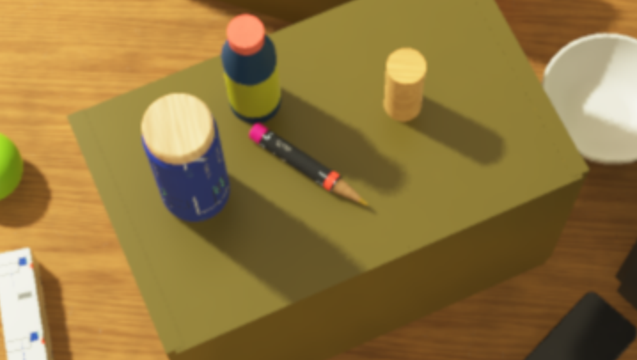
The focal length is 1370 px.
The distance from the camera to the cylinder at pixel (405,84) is 1.2 metres.
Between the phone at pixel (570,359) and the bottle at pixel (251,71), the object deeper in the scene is the phone.
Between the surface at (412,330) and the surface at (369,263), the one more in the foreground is the surface at (369,263).
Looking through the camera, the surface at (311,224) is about 1.2 metres away.
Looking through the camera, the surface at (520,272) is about 1.4 metres away.
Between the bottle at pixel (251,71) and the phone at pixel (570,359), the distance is 0.5 metres.
